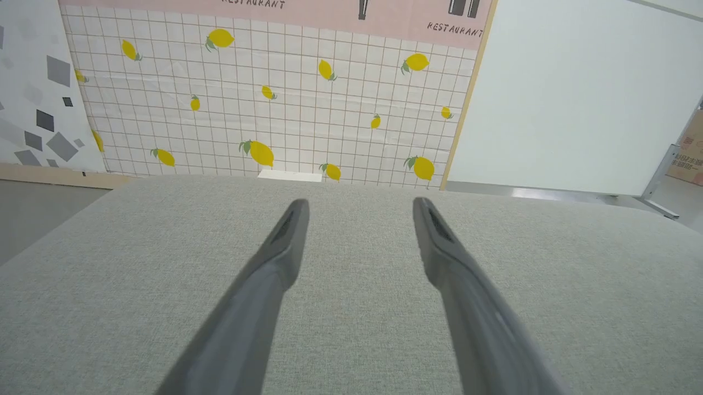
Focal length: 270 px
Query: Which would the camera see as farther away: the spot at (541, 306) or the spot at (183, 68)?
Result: spot at (183, 68)
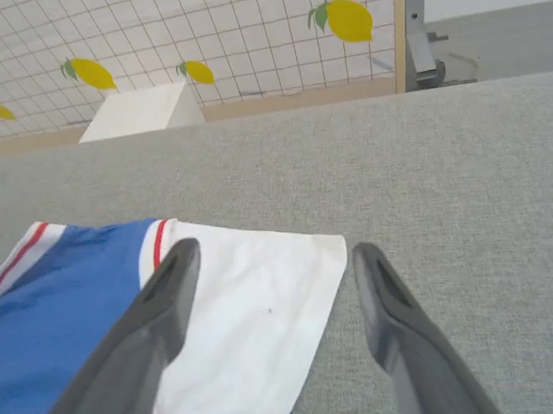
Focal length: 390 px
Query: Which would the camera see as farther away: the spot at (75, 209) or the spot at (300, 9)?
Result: spot at (300, 9)
